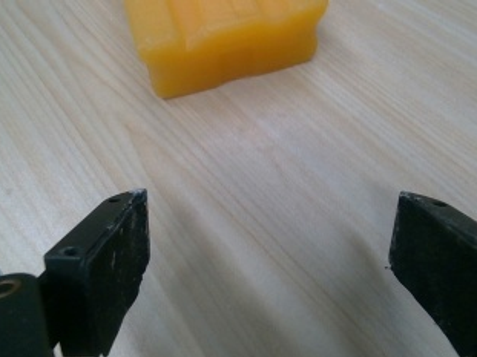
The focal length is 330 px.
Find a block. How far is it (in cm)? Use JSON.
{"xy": [223, 39], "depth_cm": 11.9}
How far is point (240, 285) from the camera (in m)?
0.112
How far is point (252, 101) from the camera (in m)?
0.138
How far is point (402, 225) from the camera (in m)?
0.087
